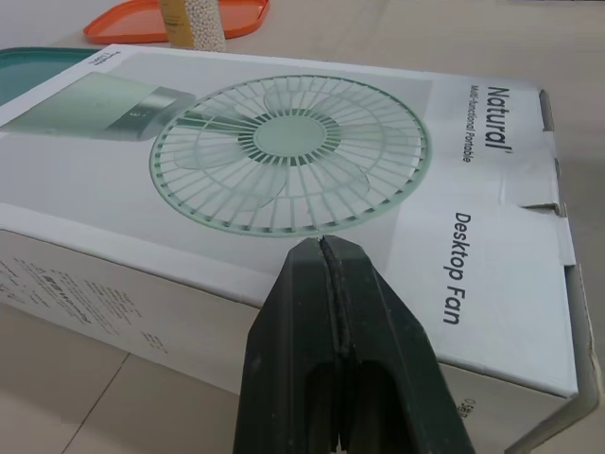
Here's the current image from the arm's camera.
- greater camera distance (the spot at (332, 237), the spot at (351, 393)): the spot at (332, 237)
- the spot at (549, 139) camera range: 14.3 cm
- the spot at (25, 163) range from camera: 14.4 cm
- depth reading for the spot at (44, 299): 15.5 cm
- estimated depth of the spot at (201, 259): 11.0 cm
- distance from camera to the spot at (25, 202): 12.9 cm
